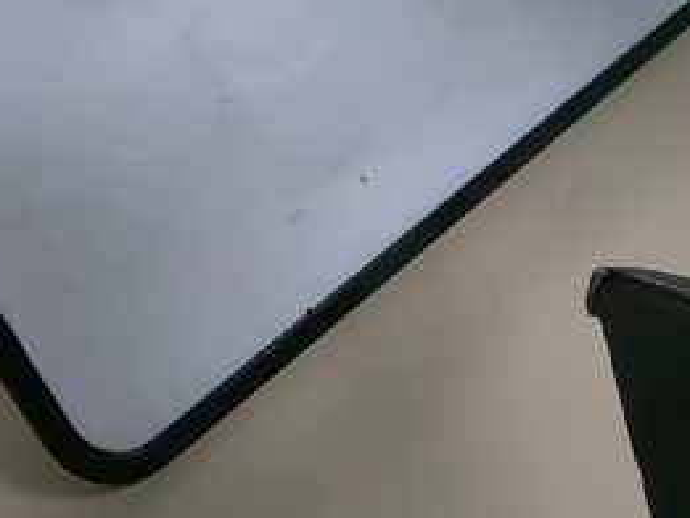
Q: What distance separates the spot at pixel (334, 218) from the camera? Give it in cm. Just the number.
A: 17.5
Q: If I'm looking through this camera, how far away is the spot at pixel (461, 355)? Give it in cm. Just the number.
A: 18.1
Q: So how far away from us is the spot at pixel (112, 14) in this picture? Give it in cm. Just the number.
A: 15.3
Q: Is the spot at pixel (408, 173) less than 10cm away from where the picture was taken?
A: no
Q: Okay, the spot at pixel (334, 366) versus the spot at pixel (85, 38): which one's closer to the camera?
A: spot at pixel (85, 38)
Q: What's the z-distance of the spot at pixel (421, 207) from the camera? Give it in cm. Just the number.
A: 18.6
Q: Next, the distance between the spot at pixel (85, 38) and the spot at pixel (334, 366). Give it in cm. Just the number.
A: 6.7
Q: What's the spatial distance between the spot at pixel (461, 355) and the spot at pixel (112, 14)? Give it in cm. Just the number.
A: 8.0
